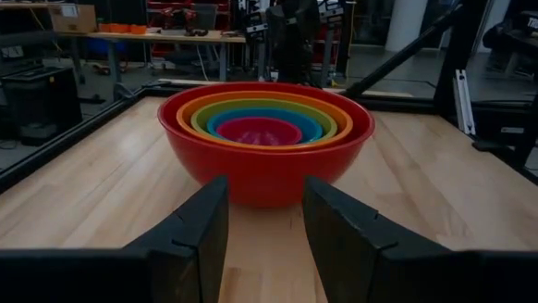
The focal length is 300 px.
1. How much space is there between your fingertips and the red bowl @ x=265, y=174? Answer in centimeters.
Around 18 cm, I'd say.
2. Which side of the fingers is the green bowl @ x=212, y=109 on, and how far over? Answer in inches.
2 in to the left, more or less.
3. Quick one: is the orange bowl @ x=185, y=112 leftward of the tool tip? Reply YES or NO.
YES
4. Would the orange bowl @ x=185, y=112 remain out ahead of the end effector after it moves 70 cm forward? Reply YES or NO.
NO
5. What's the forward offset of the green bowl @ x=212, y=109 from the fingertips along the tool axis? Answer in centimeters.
It's 34 cm.
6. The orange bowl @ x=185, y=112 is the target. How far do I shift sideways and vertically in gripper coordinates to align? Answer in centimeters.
You'd move 9 cm to the left and 5 cm down.
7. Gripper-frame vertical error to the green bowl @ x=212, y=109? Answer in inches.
The gripper's vertical error to the green bowl @ x=212, y=109, expressed in its own frame, is 2 in down.
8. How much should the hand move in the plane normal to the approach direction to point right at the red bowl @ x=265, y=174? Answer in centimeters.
The sideways and vertical offset from the gripper's axis to the red bowl @ x=265, y=174 is 1 cm to the right and 7 cm down.
